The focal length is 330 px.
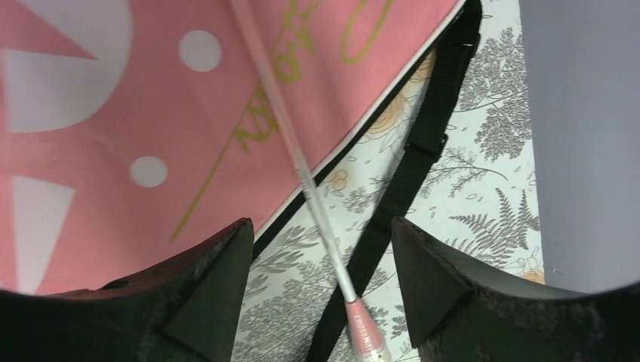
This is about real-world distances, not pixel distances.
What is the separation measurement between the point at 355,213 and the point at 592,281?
0.798ft

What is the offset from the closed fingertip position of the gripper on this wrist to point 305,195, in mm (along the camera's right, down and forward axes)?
(-9, -12, 37)

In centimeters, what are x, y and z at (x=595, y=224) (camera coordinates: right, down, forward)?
(22.0, 3.2, 26.0)

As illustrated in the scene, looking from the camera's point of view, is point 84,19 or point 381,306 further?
point 381,306

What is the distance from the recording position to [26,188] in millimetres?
143

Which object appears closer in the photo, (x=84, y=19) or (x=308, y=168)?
(x=84, y=19)

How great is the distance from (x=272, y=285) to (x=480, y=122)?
0.18 m

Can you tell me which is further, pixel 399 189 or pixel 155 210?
pixel 399 189

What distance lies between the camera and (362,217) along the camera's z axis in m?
0.22

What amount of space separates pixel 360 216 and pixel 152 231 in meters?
0.12

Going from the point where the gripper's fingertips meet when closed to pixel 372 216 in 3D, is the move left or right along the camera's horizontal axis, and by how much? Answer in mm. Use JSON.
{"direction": "right", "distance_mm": 33}

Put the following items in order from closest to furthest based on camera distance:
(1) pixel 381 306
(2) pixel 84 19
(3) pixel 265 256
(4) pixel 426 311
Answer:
(4) pixel 426 311 → (2) pixel 84 19 → (3) pixel 265 256 → (1) pixel 381 306

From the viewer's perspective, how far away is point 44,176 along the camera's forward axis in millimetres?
144

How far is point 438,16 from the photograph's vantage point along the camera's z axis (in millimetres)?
168

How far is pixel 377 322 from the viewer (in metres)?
0.25

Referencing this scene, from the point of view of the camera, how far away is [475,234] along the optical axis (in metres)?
0.26

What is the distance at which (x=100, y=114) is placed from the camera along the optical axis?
0.14m

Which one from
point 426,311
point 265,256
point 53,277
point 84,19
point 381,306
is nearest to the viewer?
point 426,311

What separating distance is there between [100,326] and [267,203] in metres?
0.13

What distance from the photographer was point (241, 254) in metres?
0.13

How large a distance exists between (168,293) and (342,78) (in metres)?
0.13

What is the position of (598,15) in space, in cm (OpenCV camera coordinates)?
(16.2, -10.0, 19.1)

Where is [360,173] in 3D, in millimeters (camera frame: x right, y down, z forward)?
(23, -7, 206)

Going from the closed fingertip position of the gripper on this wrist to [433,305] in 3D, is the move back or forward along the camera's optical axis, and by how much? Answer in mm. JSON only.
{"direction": "back", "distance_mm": 57}

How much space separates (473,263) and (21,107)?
7.07 inches

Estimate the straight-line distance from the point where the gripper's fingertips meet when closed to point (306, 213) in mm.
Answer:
55

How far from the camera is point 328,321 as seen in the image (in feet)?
0.76
